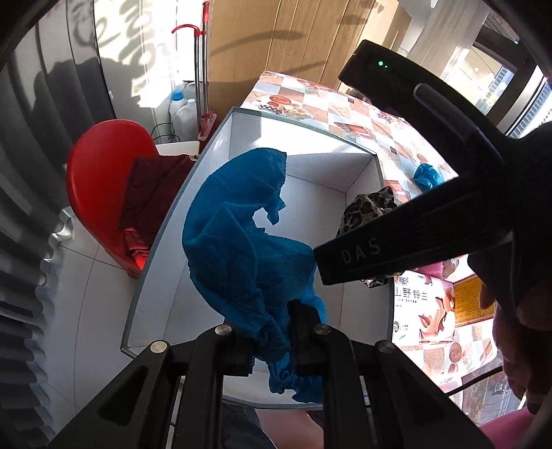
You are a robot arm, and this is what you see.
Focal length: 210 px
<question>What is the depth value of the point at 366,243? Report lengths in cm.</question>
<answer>6.6 cm</answer>
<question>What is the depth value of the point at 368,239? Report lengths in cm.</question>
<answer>6.5 cm</answer>
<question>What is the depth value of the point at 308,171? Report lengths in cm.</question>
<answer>31.0 cm</answer>
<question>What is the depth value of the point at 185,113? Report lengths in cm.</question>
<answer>85.7 cm</answer>
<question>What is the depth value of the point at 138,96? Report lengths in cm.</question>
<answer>68.2 cm</answer>
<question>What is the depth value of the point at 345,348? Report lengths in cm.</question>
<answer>6.5 cm</answer>
